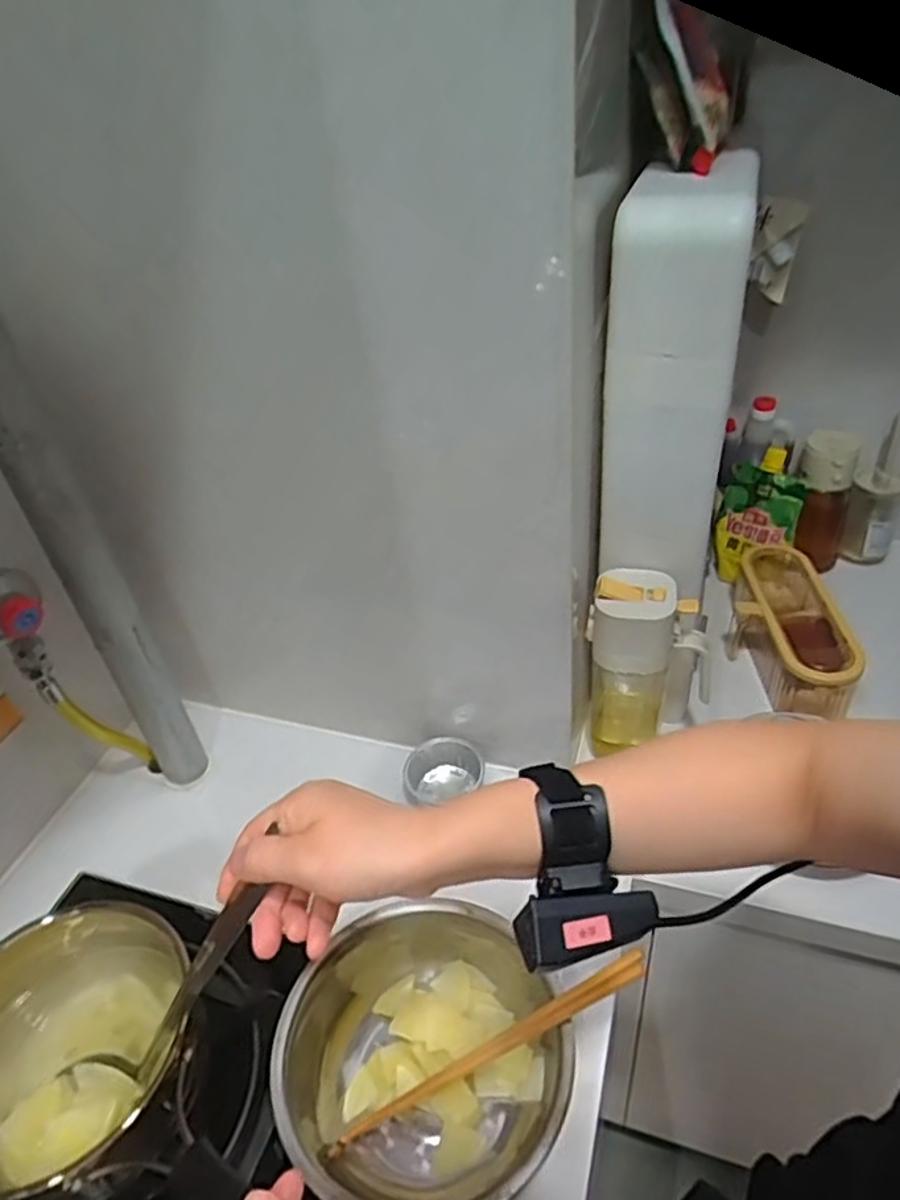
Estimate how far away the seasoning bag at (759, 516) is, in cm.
95.7
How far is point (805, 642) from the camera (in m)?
0.815
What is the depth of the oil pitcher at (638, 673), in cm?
73.4
